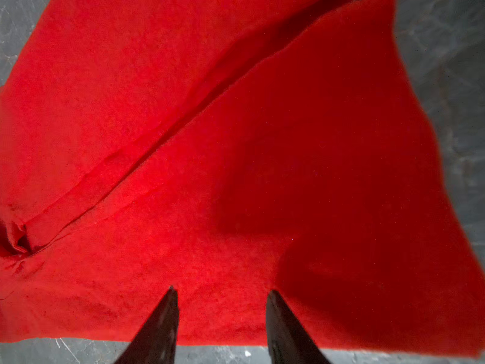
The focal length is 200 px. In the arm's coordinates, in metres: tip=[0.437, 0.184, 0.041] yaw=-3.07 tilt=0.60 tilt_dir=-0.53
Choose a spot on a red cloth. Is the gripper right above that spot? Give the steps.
Red cloth: at (209, 152)
Spot straight below the gripper: (241, 272)
Offset right in the image ≈ -0.019 m
Offset up in the image ≈ 0.062 m
Image right, in the arm's axes = (cos(yaw), sin(yaw)) = (cos(-3.07), sin(-3.07)) = (-0.997, -0.072)
Image up, in the arm's axes = (-sin(yaw), cos(yaw)) = (0.072, -0.997)
Move = offset right × image right + offset up × image up = -0.019 × (-0.997, -0.072) + 0.062 × (0.072, -0.997) = (0.023, -0.060) m
New position = tip + move = (0.437, 0.184) + (0.023, -0.060) = (0.460, 0.124) m
Distance to move = √(0.023² + (-0.060)²) = 0.064 m
Lined up (within 0.02 m)? 0.064 ≥ 0.02, so no
